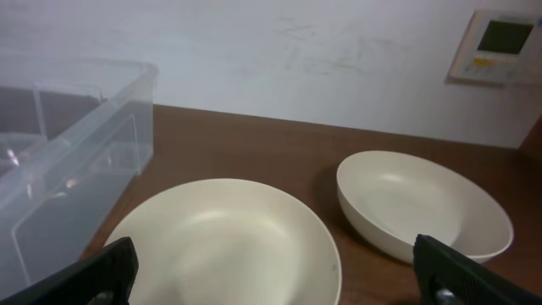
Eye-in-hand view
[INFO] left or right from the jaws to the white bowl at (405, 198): Right.
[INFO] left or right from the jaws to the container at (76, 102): Left.
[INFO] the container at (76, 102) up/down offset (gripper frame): 32 mm down.
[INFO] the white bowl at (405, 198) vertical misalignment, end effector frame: 164 mm down.
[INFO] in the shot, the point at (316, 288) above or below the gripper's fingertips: Below.
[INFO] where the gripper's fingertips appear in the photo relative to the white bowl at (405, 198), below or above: Below.
